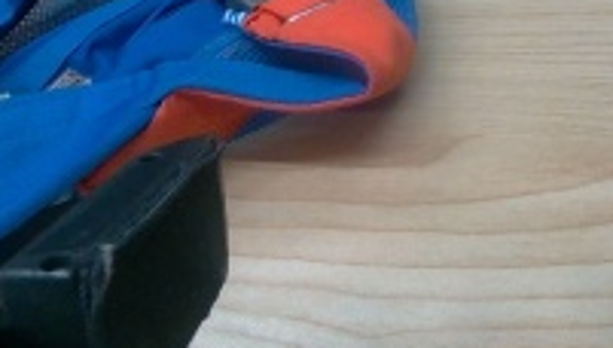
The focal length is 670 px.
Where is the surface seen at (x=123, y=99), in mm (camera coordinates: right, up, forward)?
(-46, 19, 179)

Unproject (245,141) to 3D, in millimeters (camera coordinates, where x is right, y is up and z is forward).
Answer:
(-18, 10, 209)

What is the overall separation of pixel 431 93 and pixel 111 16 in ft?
0.404

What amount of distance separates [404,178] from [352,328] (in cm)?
4.7

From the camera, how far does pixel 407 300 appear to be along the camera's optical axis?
152 mm

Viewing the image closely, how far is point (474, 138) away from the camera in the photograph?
18.4cm

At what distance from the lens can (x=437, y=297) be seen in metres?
0.150

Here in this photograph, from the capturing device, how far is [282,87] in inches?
6.97

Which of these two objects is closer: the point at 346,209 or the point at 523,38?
the point at 346,209

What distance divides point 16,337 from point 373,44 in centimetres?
13.0

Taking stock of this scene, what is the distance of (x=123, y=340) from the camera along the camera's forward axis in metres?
0.073

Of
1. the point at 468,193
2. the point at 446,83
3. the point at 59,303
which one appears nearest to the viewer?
the point at 59,303

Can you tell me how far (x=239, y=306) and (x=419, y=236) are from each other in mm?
46

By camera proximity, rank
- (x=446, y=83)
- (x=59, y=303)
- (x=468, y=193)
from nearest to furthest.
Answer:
(x=59, y=303), (x=468, y=193), (x=446, y=83)

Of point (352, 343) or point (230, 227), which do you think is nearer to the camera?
point (352, 343)

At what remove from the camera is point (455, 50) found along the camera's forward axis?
217 mm

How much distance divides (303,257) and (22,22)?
0.541ft

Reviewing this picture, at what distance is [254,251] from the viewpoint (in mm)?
175

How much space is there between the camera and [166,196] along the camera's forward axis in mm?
82

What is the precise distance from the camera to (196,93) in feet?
0.578

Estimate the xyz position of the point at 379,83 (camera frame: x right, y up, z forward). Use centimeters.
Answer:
(2.0, 2.4, 17.6)

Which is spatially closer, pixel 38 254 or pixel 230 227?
pixel 38 254

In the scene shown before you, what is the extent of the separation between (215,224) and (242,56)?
0.112 m
